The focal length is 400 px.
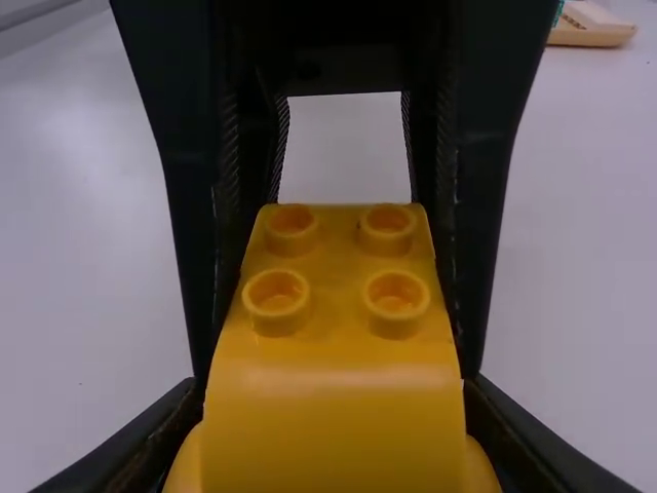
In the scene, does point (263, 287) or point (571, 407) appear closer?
point (263, 287)

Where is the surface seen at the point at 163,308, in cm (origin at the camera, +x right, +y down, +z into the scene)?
(-5.6, 1.9, 13.4)

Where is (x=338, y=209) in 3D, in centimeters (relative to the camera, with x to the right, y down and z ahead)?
(0.2, -0.8, 7.6)

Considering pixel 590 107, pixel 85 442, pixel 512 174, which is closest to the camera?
pixel 85 442

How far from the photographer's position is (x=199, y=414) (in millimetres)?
88

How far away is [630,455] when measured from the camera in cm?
10.2

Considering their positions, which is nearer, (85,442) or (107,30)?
(85,442)

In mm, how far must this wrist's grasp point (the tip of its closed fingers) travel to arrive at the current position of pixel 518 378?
59

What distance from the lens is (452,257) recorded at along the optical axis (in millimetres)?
62

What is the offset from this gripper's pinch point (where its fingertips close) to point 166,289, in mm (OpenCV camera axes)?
(-58, -22, 46)

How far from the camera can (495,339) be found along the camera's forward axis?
0.127 metres

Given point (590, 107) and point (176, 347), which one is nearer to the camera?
point (176, 347)

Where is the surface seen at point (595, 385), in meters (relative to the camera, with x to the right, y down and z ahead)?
(0.077, 0.039, 0.116)

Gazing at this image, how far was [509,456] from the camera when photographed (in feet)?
0.222

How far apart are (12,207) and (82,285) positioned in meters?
0.067

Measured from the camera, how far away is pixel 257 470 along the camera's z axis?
0.053 meters

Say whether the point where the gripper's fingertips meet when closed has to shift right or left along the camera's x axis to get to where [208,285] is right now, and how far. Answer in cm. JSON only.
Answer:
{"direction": "left", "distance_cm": 1.9}

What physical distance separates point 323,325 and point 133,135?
0.212 metres

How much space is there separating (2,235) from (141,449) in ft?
0.473

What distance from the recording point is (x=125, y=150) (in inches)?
8.34

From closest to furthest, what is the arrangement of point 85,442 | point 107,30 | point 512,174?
1. point 85,442
2. point 512,174
3. point 107,30

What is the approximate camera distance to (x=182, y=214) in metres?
0.059

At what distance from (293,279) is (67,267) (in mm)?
126

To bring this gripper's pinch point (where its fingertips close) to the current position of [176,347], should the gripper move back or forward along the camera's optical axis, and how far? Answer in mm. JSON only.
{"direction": "forward", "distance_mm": 28}

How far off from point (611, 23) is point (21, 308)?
484 millimetres

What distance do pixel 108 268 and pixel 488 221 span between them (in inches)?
5.40

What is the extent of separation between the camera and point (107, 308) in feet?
0.439
